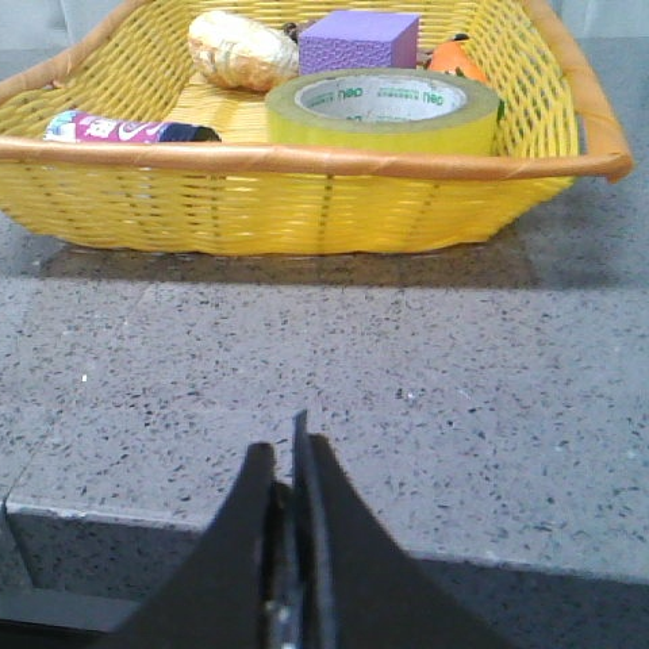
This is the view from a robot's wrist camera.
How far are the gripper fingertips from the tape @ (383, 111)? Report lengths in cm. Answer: 29.2 cm
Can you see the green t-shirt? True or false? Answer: False
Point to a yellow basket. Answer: (256, 154)
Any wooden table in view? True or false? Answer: False
